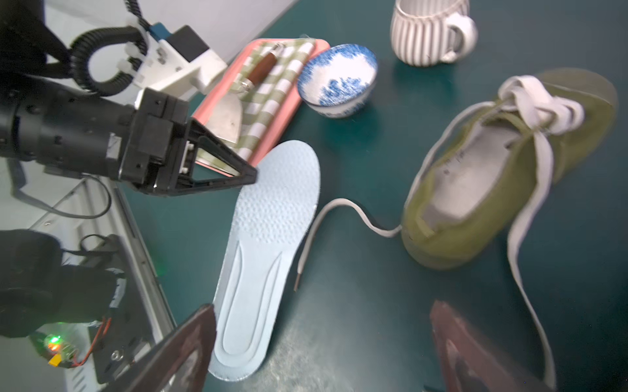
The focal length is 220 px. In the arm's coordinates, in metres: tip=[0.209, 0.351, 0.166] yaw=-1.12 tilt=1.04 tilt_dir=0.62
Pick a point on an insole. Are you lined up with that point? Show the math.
Insole: at (275, 206)
Going straight down, the gripper lands at: (361, 329)
Gap right in the picture ~ -0.079 m
Gap up in the picture ~ 0.114 m
Picture right, in the arm's axes = (cos(yaw), sin(yaw)) = (cos(-1.12), sin(-1.12)) = (0.436, -0.900)
Picture up, in the arm's axes = (-sin(yaw), cos(yaw)) = (0.900, 0.436)
Move = gap right * picture right + gap up * picture up = -0.079 * (0.436, -0.900) + 0.114 * (0.900, 0.436) = (0.068, 0.121) m
New position = tip + move = (0.209, 0.351) + (0.068, 0.121) = (0.277, 0.472) m
Length of the move = sqrt(0.068**2 + 0.121**2) = 0.139 m
Lined up (within 0.02 m)? 0.139 >= 0.02, so no
